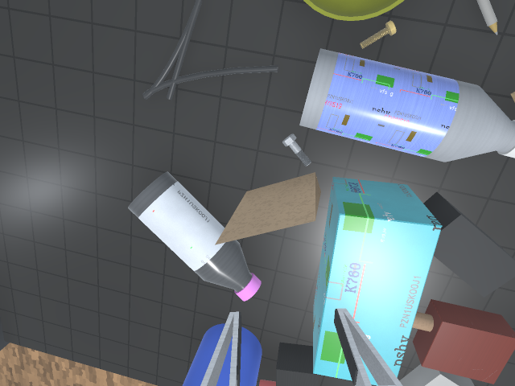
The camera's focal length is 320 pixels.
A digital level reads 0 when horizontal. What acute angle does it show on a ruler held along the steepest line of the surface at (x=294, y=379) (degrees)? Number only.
0
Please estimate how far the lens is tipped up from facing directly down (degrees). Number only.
22
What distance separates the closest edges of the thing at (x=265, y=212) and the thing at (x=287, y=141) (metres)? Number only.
0.011
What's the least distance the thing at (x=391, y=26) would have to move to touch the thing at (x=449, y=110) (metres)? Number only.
0.017
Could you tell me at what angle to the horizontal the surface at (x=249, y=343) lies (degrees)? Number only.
90
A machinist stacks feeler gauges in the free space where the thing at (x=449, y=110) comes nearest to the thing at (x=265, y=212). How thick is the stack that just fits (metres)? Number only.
0.048
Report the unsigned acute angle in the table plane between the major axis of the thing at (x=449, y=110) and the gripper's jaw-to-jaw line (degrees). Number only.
14
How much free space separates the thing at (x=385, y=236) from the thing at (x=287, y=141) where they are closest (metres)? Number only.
0.028
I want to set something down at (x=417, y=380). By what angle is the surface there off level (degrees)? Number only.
90
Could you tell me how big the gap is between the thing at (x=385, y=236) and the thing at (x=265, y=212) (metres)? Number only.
0.010
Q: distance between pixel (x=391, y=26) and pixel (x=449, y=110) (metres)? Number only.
0.091
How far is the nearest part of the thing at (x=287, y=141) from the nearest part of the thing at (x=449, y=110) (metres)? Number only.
0.021
